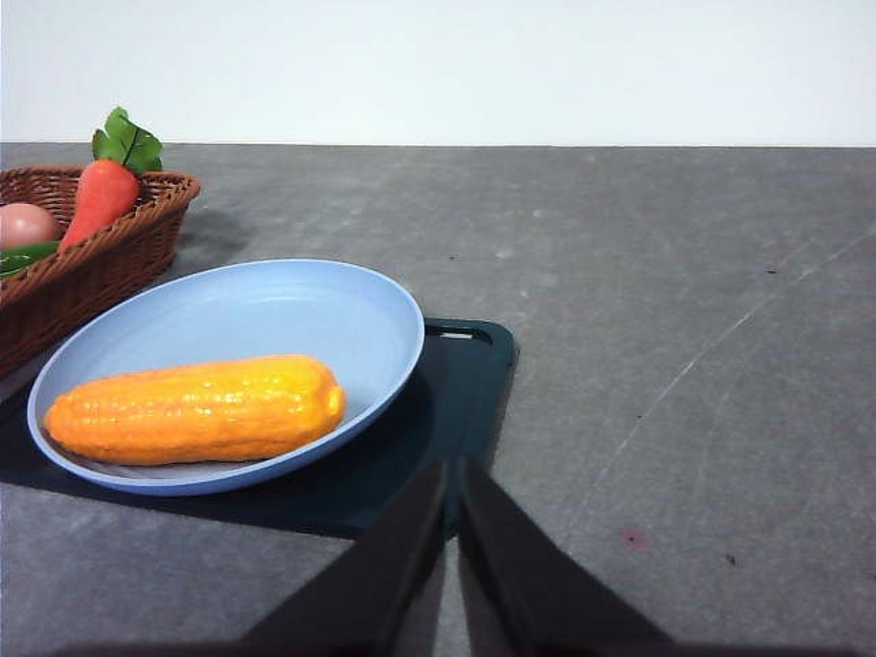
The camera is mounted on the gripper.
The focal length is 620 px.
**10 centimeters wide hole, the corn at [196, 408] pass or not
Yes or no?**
Yes.

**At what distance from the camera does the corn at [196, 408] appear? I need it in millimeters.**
271 millimeters.

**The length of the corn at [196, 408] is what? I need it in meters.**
0.136 meters.

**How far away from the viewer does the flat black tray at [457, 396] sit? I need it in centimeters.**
33.3 centimeters.

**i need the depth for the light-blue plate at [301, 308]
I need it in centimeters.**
40.5 centimeters.

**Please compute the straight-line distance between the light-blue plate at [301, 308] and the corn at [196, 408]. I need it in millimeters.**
143 millimeters.

